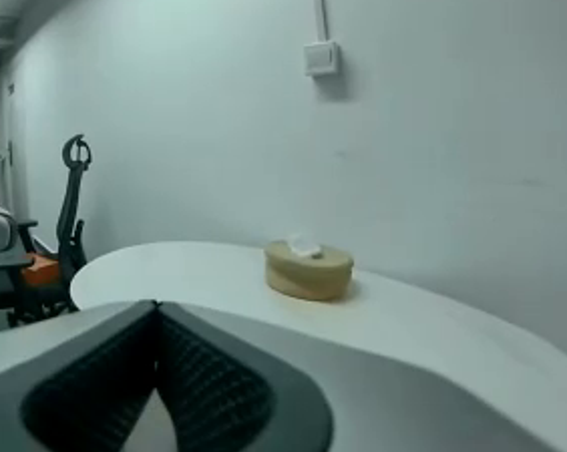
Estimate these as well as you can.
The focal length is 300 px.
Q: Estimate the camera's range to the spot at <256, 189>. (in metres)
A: It's about 1.069 m away.
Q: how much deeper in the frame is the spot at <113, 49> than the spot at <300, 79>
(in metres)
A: Just about 0.377 m.
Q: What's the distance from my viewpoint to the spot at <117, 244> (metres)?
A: The spot at <117, 244> sits about 1.629 m away.
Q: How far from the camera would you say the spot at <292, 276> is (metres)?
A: I'd estimate 0.782 m.
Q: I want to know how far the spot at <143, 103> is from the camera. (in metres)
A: About 1.246 m.
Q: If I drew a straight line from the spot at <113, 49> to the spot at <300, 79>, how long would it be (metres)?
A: It comes to 1.134 m.
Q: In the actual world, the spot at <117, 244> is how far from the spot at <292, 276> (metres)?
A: Around 1.296 m, point to point.
